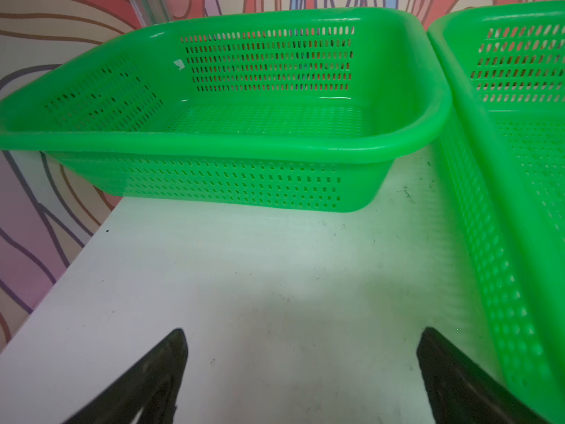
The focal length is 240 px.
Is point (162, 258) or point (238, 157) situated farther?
point (162, 258)

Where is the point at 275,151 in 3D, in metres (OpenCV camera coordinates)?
(-0.003, -0.033, 0.139)

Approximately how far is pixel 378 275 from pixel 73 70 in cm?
36.4

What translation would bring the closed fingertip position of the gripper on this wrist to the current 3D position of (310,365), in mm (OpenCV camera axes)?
(11, 40, 54)

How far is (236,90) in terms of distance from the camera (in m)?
0.38

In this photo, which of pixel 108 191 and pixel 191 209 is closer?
pixel 191 209

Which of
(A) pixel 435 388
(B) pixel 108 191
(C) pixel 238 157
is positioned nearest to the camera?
(A) pixel 435 388

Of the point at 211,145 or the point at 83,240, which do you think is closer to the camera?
the point at 211,145

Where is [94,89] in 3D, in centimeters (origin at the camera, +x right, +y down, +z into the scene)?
(-21.4, -13.1, 29.0)

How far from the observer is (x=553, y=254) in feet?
0.24

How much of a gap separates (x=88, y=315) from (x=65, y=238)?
0.448 ft

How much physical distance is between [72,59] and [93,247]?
19.9 cm

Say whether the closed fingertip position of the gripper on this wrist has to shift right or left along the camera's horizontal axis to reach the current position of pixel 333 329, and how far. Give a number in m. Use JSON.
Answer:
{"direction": "right", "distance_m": 0.027}

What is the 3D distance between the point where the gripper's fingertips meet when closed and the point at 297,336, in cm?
7.2

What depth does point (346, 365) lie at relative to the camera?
0.14 metres

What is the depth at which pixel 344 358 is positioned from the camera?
146mm

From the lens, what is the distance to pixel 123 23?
34.6 cm

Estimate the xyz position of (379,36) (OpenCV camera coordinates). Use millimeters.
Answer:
(115, -192, 266)

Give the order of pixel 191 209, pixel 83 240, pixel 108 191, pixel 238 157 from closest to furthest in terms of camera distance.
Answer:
1. pixel 238 157
2. pixel 191 209
3. pixel 108 191
4. pixel 83 240

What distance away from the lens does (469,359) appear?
72 millimetres

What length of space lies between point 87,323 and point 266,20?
356 millimetres

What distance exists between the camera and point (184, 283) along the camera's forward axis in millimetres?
203

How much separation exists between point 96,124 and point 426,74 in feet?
1.12

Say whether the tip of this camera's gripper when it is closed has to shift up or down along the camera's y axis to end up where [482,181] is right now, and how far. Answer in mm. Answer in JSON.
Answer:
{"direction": "up", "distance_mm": 63}

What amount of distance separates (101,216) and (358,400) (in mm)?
345

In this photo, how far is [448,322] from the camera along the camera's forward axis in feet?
0.47

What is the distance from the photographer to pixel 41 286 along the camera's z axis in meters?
0.27
